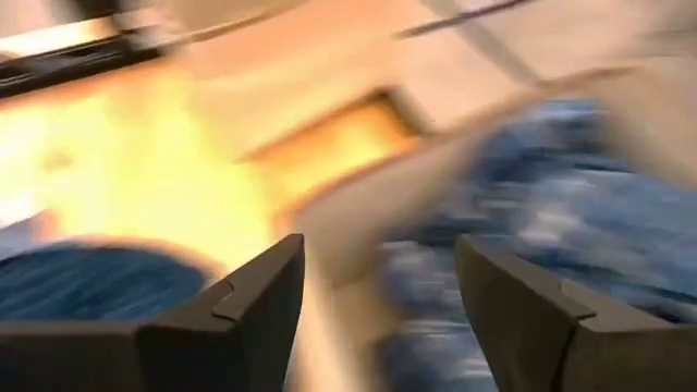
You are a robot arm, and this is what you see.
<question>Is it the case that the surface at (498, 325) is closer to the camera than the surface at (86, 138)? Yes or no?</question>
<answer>yes</answer>
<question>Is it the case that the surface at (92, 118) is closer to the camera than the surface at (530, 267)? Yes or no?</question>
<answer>no</answer>
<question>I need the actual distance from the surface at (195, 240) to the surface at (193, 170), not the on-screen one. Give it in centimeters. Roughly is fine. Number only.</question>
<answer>9</answer>
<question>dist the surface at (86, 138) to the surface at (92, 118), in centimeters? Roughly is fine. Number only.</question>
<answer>3</answer>
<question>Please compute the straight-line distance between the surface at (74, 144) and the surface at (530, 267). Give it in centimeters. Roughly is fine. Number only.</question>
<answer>50</answer>
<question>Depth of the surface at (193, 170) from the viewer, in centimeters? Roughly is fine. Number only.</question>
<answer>41</answer>
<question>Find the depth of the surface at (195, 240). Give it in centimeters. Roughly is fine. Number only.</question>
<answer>37</answer>
